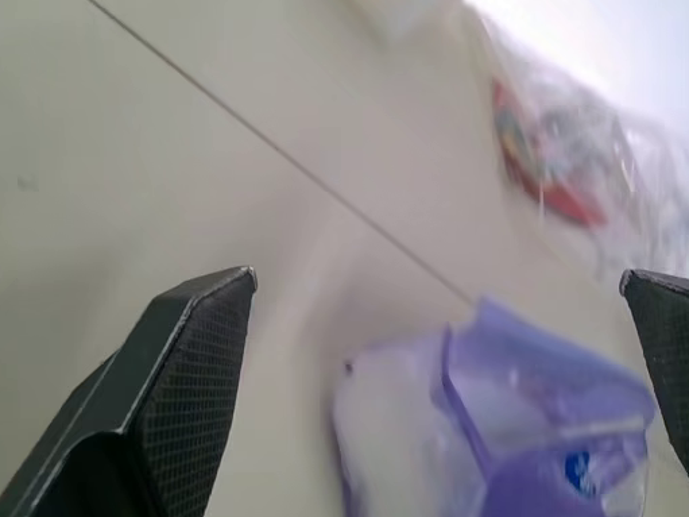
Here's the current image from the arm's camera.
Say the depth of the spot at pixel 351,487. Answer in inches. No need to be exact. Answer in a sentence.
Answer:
The camera sees the spot at pixel 351,487 at a depth of 7 inches.
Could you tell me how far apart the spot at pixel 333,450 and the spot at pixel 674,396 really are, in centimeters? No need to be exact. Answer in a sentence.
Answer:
distance from the spot at pixel 333,450 to the spot at pixel 674,396 is roughly 13 centimeters
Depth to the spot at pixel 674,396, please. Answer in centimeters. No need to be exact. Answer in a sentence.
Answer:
The depth of the spot at pixel 674,396 is 8 centimeters.
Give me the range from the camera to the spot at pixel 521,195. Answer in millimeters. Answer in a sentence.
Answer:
In camera coordinates, the spot at pixel 521,195 has a depth of 445 millimeters.
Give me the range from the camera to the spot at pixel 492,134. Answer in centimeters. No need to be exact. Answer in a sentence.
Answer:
The z-distance from the camera to the spot at pixel 492,134 is 46 centimeters.
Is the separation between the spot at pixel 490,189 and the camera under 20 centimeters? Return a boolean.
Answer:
false
